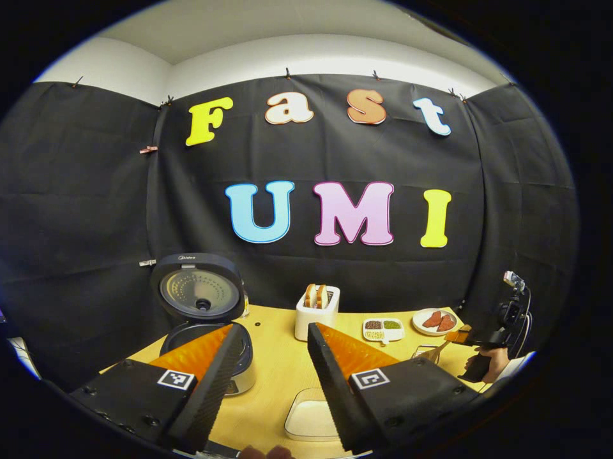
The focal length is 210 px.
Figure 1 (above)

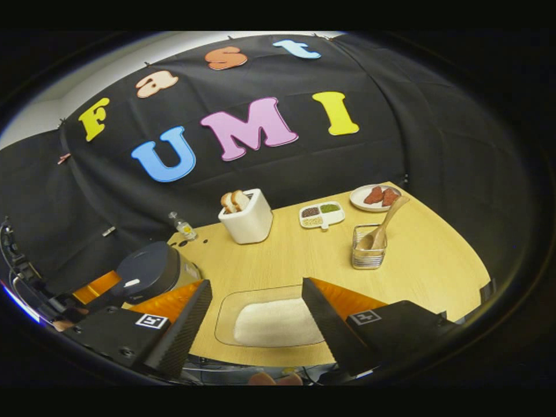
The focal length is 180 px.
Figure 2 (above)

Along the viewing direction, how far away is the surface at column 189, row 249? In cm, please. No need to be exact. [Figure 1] 97 cm
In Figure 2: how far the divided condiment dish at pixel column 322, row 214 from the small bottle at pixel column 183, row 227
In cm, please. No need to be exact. 61 cm
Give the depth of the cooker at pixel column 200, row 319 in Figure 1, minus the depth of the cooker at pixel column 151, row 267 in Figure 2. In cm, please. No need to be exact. 12 cm
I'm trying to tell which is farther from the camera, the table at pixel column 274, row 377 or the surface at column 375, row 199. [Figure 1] the surface at column 375, row 199
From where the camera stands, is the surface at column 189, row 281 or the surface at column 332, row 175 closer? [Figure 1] the surface at column 189, row 281
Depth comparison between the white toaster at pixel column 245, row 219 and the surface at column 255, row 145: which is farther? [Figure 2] the surface at column 255, row 145
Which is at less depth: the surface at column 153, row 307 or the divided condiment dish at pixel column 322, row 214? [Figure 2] the surface at column 153, row 307
